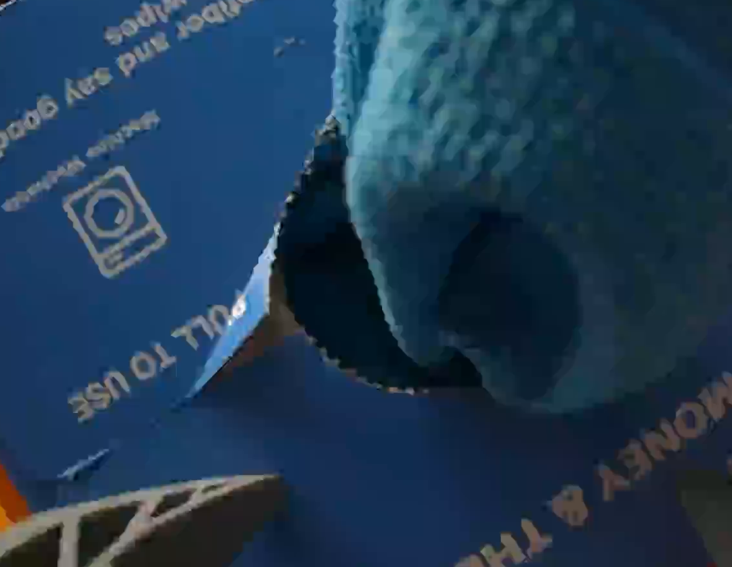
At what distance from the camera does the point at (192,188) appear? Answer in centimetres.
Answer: 12.2cm
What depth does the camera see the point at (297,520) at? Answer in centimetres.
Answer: 11.7cm
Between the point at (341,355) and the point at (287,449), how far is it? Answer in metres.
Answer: 0.020m
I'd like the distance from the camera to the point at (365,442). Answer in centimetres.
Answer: 11.8cm
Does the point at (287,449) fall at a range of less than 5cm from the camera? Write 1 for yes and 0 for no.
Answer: 0
